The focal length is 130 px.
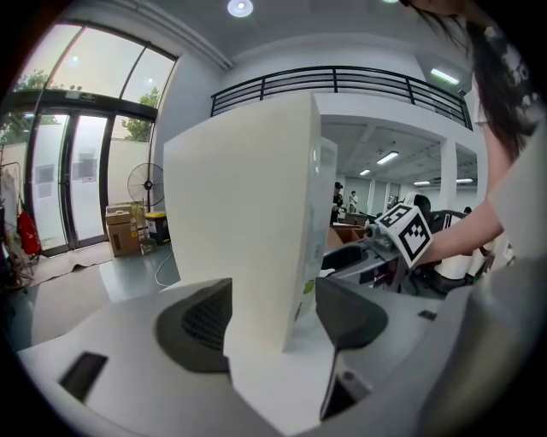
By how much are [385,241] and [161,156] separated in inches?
130.25

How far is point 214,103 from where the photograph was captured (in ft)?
8.533

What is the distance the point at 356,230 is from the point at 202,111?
4009 millimetres

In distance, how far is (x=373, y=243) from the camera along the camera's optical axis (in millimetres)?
180

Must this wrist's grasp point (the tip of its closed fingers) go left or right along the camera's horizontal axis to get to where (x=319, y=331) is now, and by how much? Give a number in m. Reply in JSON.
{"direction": "right", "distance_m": 0.075}

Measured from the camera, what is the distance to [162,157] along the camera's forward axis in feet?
6.571

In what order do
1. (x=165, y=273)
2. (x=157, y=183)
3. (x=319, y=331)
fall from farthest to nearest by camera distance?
(x=157, y=183) > (x=165, y=273) > (x=319, y=331)

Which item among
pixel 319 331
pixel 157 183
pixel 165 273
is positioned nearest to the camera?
pixel 319 331

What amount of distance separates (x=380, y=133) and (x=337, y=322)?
11.861 feet

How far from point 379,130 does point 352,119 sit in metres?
1.018

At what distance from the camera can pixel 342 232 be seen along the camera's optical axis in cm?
48.1

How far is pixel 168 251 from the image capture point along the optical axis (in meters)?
1.635

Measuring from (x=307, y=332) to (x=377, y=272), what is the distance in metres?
0.161

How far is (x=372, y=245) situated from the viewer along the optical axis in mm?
182

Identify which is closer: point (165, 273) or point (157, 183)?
point (165, 273)

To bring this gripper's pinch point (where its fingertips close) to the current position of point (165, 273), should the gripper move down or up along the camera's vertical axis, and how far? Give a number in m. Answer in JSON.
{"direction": "down", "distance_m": 0.610}

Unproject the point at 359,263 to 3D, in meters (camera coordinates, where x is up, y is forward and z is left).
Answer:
(-0.067, 0.158, -0.122)

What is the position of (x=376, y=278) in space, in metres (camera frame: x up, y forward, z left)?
(-0.090, 0.145, -0.147)

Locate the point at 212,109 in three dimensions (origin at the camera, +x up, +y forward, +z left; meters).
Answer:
(2.858, 2.645, 1.639)

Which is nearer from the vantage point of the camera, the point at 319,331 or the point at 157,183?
the point at 319,331

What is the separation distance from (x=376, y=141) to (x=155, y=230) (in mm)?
5019

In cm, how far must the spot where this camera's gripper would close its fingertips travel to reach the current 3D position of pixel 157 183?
298.7

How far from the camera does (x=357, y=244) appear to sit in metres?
0.220

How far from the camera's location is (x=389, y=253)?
0.471 ft

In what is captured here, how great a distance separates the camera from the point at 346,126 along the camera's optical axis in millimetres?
2192
